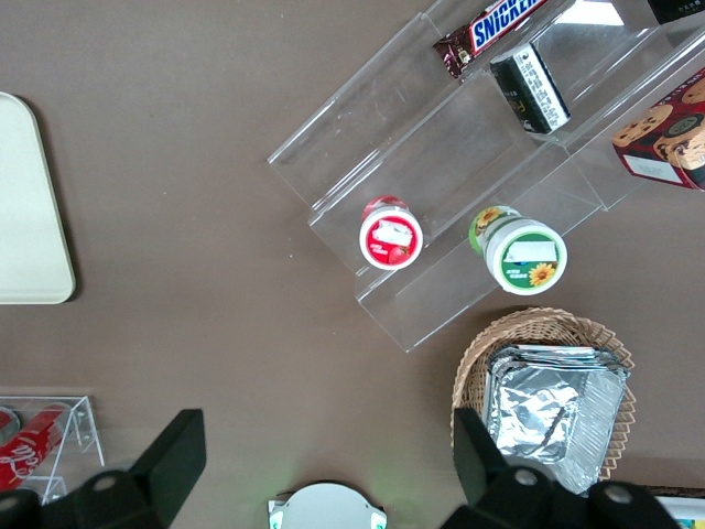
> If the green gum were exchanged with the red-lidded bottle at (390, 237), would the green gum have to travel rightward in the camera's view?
no
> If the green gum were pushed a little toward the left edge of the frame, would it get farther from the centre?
no
